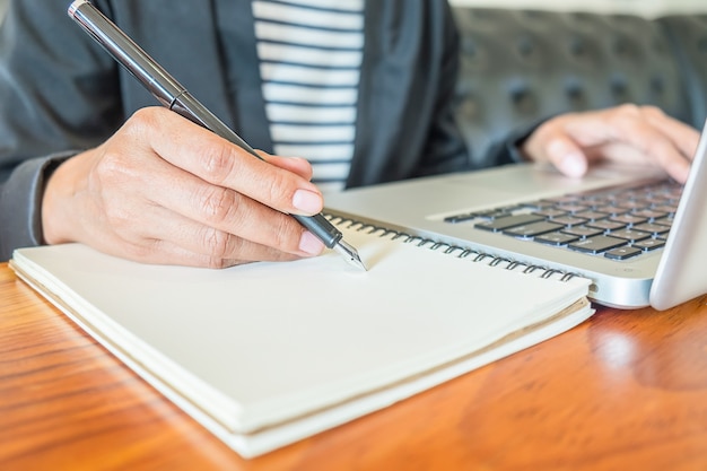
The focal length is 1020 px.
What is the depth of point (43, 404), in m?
0.324
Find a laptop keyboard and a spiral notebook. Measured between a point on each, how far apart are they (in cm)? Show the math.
Laptop keyboard: pixel (588, 220), depth ≈ 45.7 cm
Spiral notebook: pixel (304, 329), depth ≈ 34.4 cm
Difference across the image ≈ 12.8 cm
Depth difference = 45.7 - 34.4 = 11.3 cm
Distance = sqrt(difference across the image^2 + depth difference^2) = sqrt(12.8^2 + 11.3^2) = 17.1 cm
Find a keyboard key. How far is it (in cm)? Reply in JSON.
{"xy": [508, 221], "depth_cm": 45.1}
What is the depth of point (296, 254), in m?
0.415
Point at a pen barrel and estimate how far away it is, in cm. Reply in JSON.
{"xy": [228, 134], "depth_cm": 40.7}
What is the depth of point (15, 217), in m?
0.513
